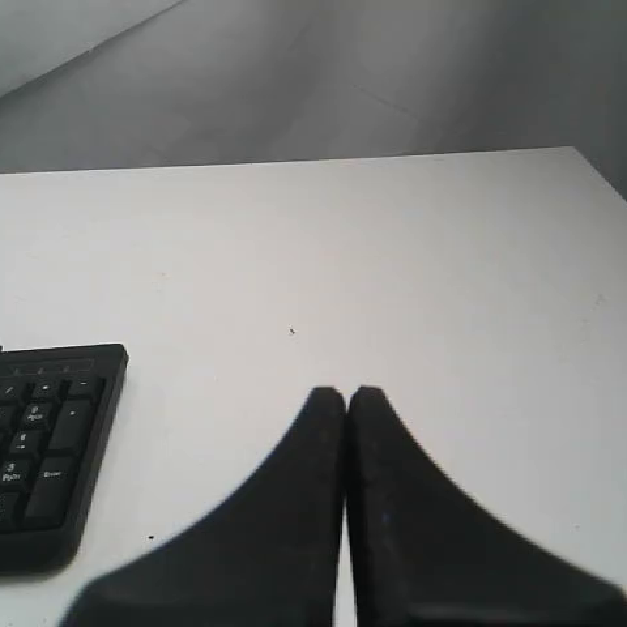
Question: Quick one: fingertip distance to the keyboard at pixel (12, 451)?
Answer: About 25.9 cm.

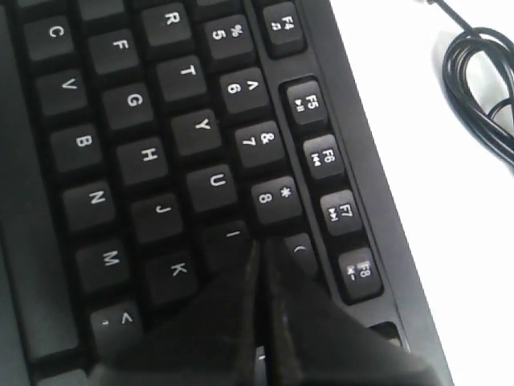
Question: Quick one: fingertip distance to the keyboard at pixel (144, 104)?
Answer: About 6.9 cm.

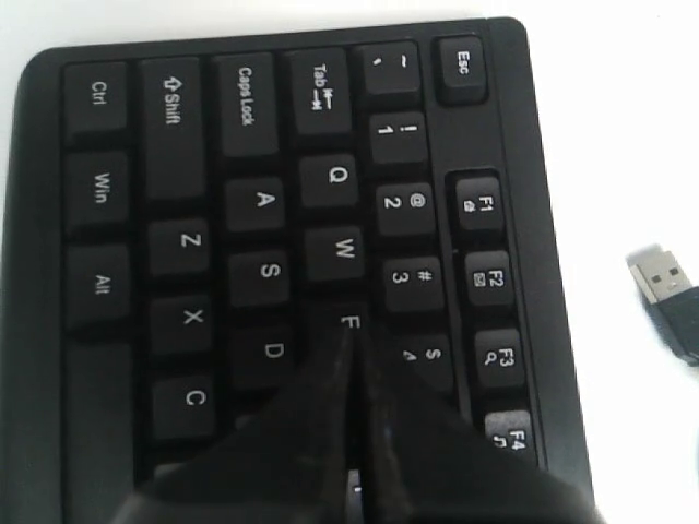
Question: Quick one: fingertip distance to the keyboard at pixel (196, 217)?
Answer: About 5.8 cm.

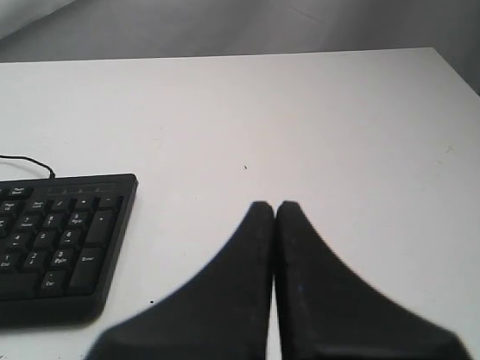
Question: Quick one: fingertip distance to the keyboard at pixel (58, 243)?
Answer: About 26.3 cm.

